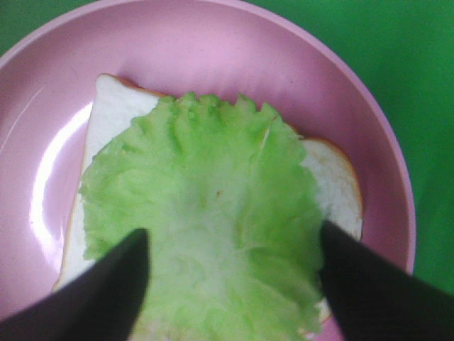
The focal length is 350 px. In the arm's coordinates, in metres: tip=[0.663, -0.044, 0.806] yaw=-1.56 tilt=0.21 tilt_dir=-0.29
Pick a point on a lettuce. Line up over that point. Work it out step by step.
Lettuce: at (206, 185)
Going straight down, the gripper lands at: (220, 218)
Offset right in the picture ≈ -0.006 m
Offset up in the picture ≈ 0.015 m
Picture right, in the arm's axes = (cos(yaw), sin(yaw)) = (cos(-1.56), sin(-1.56)) = (0.011, -1.000)
Picture up, in the arm's axes = (-sin(yaw), cos(yaw)) = (1.000, 0.011)
Move = offset right × picture right + offset up × picture up = -0.006 × (0.011, -1.000) + 0.015 × (1.000, 0.011) = (0.015, 0.006) m
Target = tip + move = (0.663, -0.044) + (0.015, 0.006) = (0.678, -0.038) m
Length of the move = √(0.015² + 0.006²) = 0.016 m
Lined up to begin with (within 0.02 m)? 0.016 < 0.02, so yes
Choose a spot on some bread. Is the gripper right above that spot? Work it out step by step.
Bread: at (113, 107)
Going straight down, the gripper lands at: (220, 218)
Offset right in the picture ≈ -0.046 m
Offset up in the picture ≈ 0.046 m
Picture right, in the arm's axes = (cos(yaw), sin(yaw)) = (cos(-1.56), sin(-1.56)) = (0.011, -1.000)
Picture up, in the arm's axes = (-sin(yaw), cos(yaw)) = (1.000, 0.011)
Move = offset right × picture right + offset up × picture up = -0.046 × (0.011, -1.000) + 0.046 × (1.000, 0.011) = (0.045, 0.047) m
Target = tip + move = (0.663, -0.044) + (0.045, 0.047) = (0.708, 0.003) m
Length of the move = √(0.045² + 0.047²) = 0.065 m
Lined up (within 0.02 m)? 0.065 ≥ 0.02, so no
